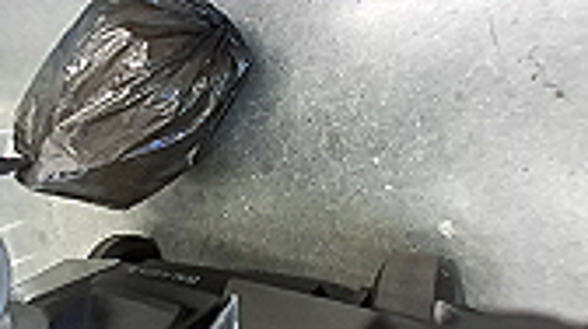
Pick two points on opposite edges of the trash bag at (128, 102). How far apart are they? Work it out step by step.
Actual size ~ 21.0 cm
Edges: (52, 56), (202, 146)
Size in pixels = sqrt((202 - 52)**2 + (146 - 56)**2) = 175 px
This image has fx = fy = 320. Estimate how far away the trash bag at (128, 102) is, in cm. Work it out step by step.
Distance = focal length * actual size / size in pixels = 320 * 21.0 / 175 = 38.4 cm
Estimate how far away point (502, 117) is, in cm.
33.3
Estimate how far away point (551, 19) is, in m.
0.304
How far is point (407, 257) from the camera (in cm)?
33.7
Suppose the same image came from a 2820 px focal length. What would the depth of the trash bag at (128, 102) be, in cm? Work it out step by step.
Distance = focal length * actual size / size in pixels = 2820 * 21.0 / 175 = 338.4 cm
